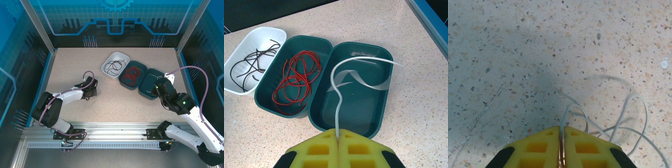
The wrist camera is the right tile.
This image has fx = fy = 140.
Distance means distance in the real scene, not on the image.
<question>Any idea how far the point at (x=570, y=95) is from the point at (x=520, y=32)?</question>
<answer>6.6 cm</answer>
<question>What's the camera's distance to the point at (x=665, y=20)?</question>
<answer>11.9 cm</answer>
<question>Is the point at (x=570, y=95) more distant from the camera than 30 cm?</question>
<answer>no</answer>
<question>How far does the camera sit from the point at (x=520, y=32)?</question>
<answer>11.0 cm</answer>
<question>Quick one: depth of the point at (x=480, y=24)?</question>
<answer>10.8 cm</answer>
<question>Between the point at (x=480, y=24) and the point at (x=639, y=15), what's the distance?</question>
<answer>13.4 cm</answer>
